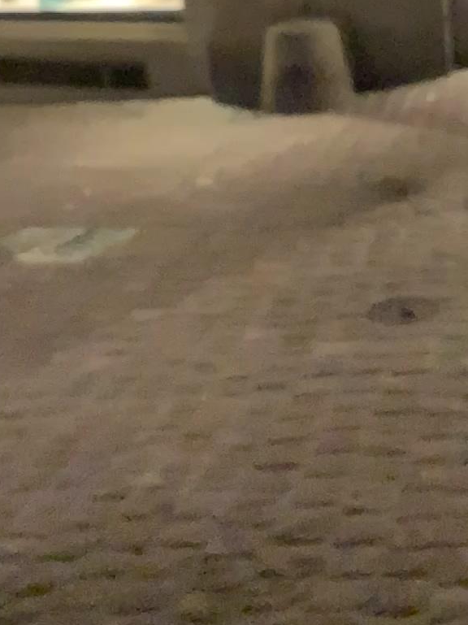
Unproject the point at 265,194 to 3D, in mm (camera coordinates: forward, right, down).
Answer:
(4740, 109, -423)

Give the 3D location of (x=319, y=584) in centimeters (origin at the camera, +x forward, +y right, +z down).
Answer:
(231, 15, 46)

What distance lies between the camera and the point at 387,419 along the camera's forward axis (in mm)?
2866

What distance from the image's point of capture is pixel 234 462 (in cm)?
280

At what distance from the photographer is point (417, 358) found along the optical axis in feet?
10.3

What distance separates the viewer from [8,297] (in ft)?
13.5

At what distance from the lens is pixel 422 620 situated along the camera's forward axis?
215 cm

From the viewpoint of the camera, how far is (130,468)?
9.38 feet

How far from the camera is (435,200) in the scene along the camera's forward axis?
430 centimetres

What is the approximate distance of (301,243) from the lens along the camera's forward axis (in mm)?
4139

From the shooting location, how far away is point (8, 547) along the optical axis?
2.61 metres
